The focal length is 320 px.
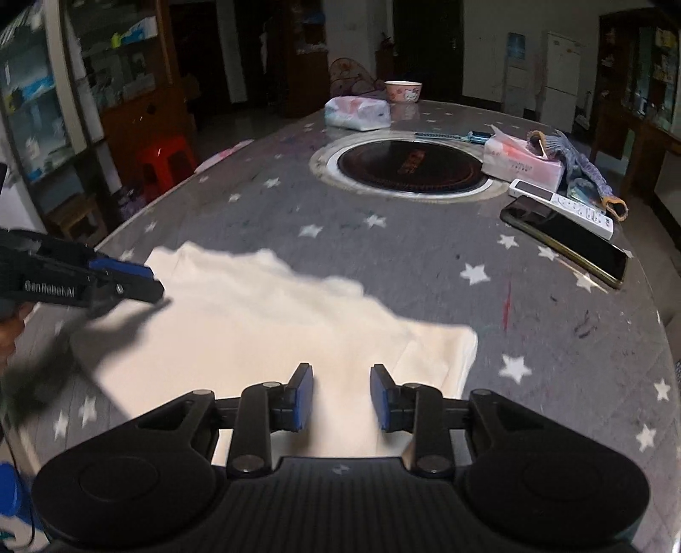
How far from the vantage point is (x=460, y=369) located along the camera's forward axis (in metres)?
0.180

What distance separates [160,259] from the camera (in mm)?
257

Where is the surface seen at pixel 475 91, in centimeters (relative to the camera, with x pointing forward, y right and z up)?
(356.1, 194.2, 292.0)

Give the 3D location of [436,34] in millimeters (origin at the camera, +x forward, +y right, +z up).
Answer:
(3158, 1355, 3647)

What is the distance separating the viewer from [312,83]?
3279 mm

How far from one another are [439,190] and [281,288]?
0.262m

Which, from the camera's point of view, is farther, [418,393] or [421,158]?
[421,158]

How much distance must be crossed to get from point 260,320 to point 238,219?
0.611ft

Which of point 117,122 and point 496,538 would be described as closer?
point 496,538

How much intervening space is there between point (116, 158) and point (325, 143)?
170.1cm

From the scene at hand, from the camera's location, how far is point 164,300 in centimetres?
22.6

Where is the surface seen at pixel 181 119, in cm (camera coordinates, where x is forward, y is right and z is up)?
(182.4, -115.4, 126.6)

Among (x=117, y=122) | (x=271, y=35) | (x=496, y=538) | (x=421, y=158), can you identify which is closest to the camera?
(x=496, y=538)

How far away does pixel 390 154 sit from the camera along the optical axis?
48.1 centimetres

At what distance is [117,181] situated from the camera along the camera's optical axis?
4.799 ft

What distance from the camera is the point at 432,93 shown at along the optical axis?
3.773 meters

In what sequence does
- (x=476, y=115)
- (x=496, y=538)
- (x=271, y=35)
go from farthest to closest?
(x=271, y=35), (x=476, y=115), (x=496, y=538)

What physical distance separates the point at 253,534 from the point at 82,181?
1.946 m

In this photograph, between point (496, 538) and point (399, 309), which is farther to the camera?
point (399, 309)

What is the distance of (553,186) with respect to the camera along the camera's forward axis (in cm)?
34.0

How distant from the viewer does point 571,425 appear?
151mm

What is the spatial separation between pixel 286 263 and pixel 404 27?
484.7cm

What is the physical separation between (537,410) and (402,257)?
0.563 ft
